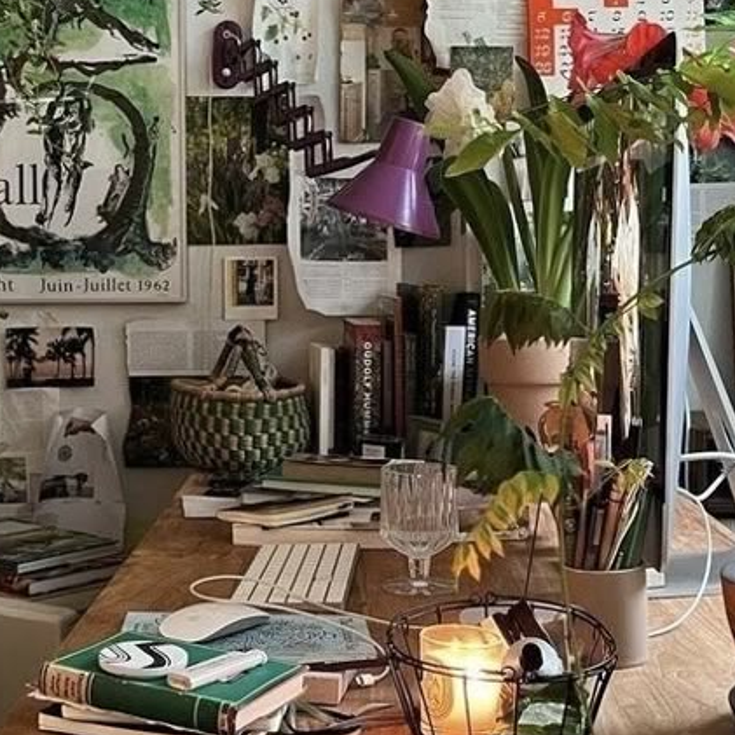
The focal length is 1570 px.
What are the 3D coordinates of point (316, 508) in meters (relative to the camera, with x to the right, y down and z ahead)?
(-0.07, 0.19, 2.18)

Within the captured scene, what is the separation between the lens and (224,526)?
7.23 feet

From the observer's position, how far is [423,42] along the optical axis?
267cm

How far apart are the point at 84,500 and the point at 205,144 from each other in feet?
2.14

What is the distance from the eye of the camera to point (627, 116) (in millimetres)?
1314

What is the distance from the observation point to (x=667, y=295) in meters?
1.55

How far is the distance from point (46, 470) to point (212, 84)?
73 centimetres

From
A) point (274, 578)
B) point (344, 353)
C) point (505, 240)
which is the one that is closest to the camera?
point (274, 578)

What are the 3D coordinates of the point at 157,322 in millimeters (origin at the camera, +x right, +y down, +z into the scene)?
(-366, -79, 2734)

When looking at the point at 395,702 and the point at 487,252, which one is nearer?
the point at 395,702

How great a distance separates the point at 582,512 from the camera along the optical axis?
1.49 meters

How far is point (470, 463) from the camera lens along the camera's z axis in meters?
1.17

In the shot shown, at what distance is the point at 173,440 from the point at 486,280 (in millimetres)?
582

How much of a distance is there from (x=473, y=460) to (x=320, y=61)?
164cm

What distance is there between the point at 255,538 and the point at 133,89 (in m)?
0.96

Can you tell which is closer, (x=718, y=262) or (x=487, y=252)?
(x=487, y=252)

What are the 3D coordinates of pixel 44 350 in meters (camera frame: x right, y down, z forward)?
(-0.56, -0.03, 2.74)

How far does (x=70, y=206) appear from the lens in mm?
2704

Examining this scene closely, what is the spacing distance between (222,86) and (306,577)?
112cm

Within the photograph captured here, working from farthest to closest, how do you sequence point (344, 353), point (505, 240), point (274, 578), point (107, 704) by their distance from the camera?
1. point (344, 353)
2. point (505, 240)
3. point (274, 578)
4. point (107, 704)

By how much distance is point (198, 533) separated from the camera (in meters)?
2.15

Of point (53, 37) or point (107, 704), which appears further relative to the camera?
point (53, 37)

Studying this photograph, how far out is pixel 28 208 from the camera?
2705 millimetres
